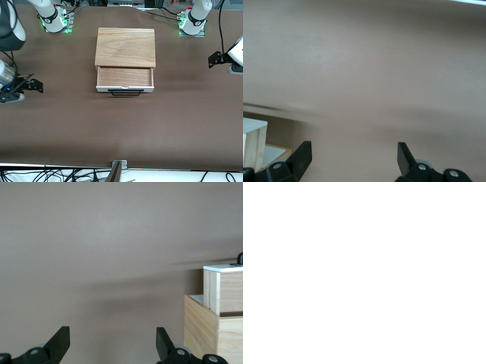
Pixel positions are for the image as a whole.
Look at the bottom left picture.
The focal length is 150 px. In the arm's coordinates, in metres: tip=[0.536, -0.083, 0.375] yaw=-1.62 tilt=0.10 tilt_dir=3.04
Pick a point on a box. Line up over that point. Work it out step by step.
Box: pixel (207, 334)
Going straight down, the gripper lands at: (120, 271)
Error right in the picture ≈ 0.242 m
Error up in the picture ≈ -0.151 m
Picture right, in the arm's axes = (cos(yaw), sin(yaw)) = (cos(-1.62), sin(-1.62)) = (-0.049, -0.999)
Picture up, in the arm's axes = (-sin(yaw), cos(yaw)) = (0.999, -0.049)
Move = error right * picture right + error up * picture up = 0.242 * (-0.049, -0.999) + (-0.151) * (0.999, -0.049) = (-0.163, -0.234) m
Goal = tip + move = (0.536, -0.083) + (-0.163, -0.234) = (0.373, -0.317) m
Distance to move = sqrt((-0.163)^2 + (-0.234)^2) = 0.285 m
Lined up before moving (within 0.02 m)? 0.285 >= 0.02, so no
